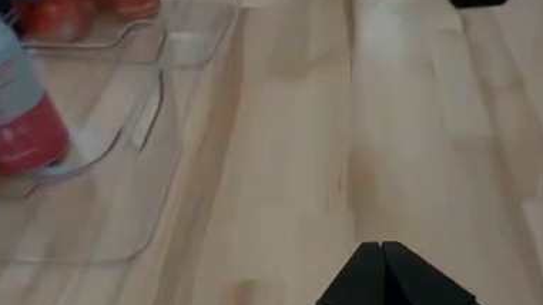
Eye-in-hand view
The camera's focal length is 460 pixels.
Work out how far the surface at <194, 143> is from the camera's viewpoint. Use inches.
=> 17.2 in.
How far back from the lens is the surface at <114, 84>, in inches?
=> 20.2 in.
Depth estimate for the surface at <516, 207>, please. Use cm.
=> 35.1 cm.
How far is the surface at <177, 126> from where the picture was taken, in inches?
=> 18.0 in.
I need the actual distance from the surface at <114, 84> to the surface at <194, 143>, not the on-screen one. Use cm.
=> 13.5 cm.
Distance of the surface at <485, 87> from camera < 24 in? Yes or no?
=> Yes.
